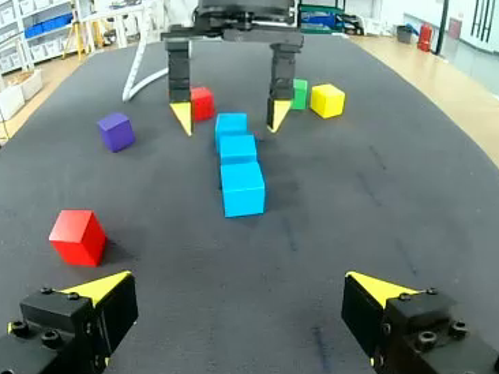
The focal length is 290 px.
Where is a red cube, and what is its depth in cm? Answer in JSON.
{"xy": [75, 236], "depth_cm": 16.8}
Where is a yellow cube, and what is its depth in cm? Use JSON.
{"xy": [327, 100], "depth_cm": 32.9}
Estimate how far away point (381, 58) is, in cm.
291.8
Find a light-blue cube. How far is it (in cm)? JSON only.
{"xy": [243, 182], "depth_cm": 21.3}
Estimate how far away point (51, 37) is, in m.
3.24
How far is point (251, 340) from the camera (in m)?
0.15
